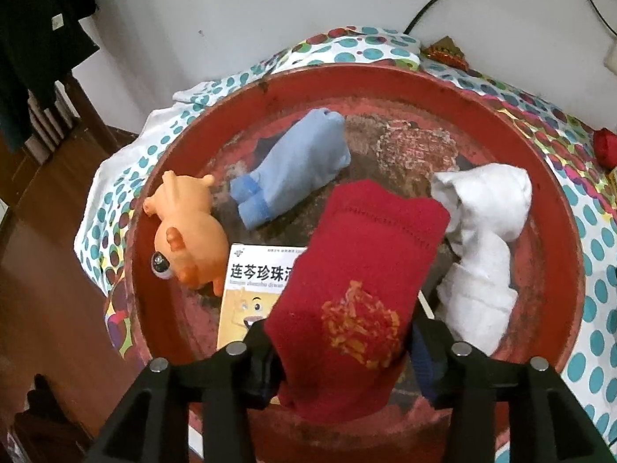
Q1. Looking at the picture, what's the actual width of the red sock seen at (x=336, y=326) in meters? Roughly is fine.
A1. 0.05 m

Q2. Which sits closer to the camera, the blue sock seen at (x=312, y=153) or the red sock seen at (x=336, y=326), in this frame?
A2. The red sock

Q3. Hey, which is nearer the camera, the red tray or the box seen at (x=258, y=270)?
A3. The box

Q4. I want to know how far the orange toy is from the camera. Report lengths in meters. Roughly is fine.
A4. 0.12 m

